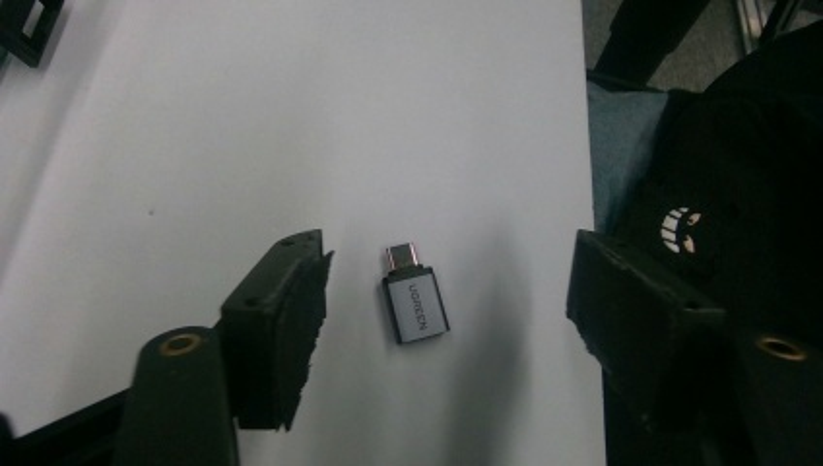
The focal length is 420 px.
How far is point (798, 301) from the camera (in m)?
0.19
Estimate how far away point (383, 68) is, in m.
0.14
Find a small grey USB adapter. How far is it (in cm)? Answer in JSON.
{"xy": [410, 282], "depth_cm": 11.5}
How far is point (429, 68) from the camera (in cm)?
14.2
